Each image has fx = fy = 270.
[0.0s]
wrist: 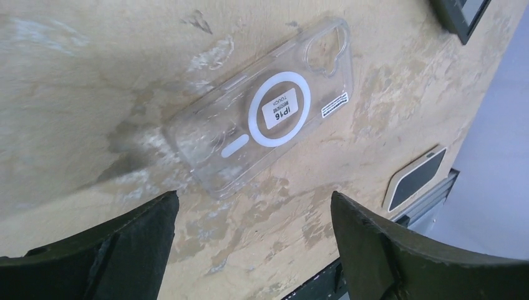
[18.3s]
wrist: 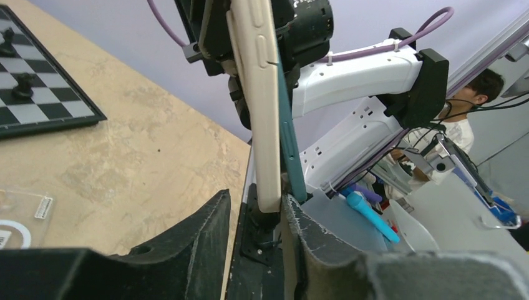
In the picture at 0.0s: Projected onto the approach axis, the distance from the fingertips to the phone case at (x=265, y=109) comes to 6.9 centimetres.
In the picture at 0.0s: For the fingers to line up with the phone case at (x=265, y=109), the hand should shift 0.6 centimetres to the right.
